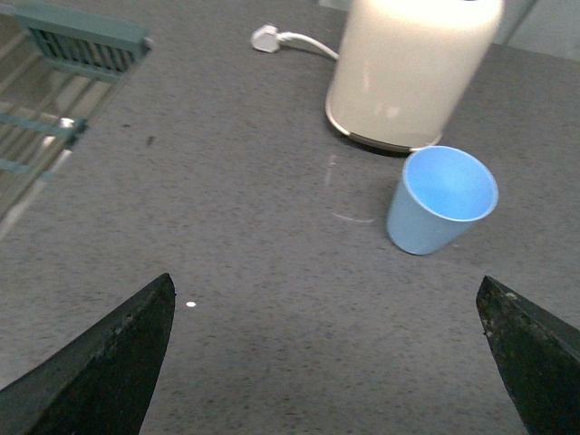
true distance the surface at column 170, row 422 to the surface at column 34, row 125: 40.5 centimetres
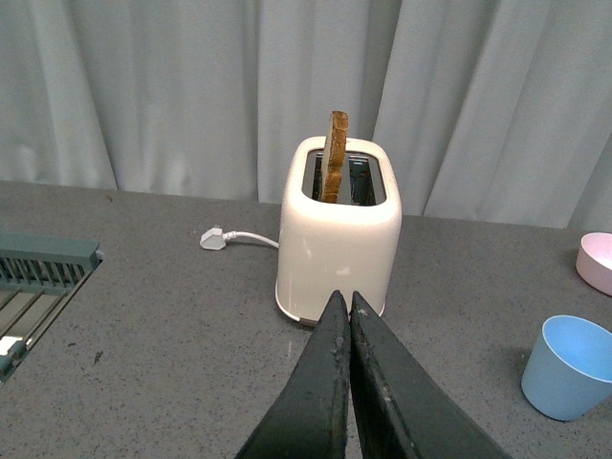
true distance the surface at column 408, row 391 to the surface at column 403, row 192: 64.7 centimetres
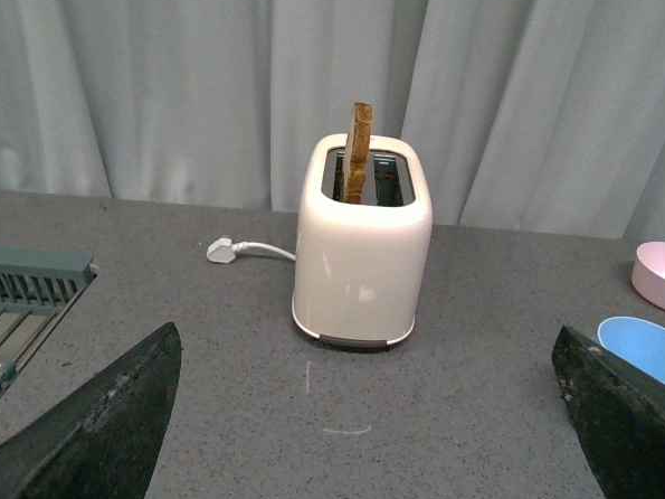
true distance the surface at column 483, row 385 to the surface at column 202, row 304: 32.5 centimetres
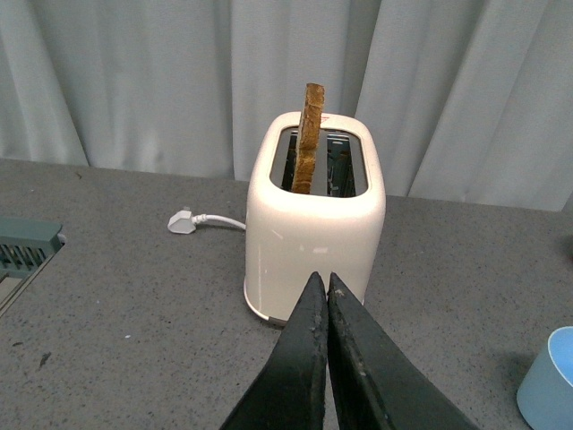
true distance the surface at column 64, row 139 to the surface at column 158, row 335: 43.6 centimetres
